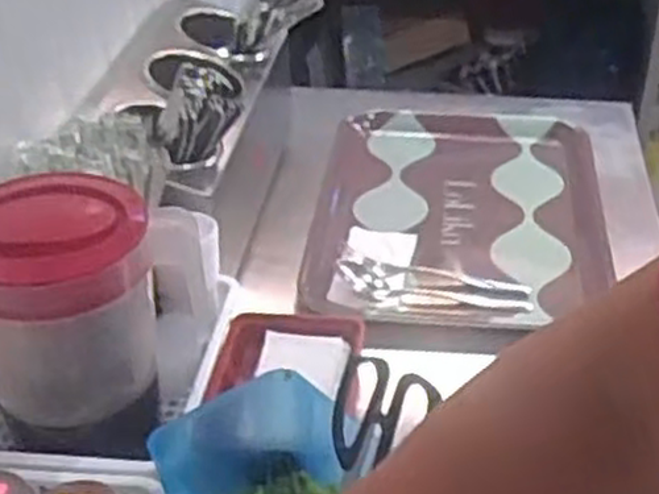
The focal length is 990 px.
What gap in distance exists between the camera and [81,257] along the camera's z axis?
2.204 ft

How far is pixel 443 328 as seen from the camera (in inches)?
36.24

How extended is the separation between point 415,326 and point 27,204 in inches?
14.75

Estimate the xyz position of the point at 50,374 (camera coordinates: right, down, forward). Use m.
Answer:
(-0.194, 0.090, 0.698)

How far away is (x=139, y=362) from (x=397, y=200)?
0.415 m

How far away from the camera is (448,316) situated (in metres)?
0.936

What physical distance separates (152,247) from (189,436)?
0.444 ft

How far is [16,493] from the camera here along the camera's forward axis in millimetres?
685

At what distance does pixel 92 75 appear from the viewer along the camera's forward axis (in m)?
1.059

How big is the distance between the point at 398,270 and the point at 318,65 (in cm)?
113.0

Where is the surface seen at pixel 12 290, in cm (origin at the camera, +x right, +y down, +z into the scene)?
(-20.5, 2.9, 65.3)

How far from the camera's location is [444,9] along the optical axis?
199.8cm

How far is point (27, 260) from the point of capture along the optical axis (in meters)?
0.663

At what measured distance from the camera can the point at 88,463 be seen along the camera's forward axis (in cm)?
72.2

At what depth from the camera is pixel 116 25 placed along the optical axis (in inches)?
59.04

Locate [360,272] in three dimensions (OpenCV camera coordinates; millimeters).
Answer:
(31, 25, 951)
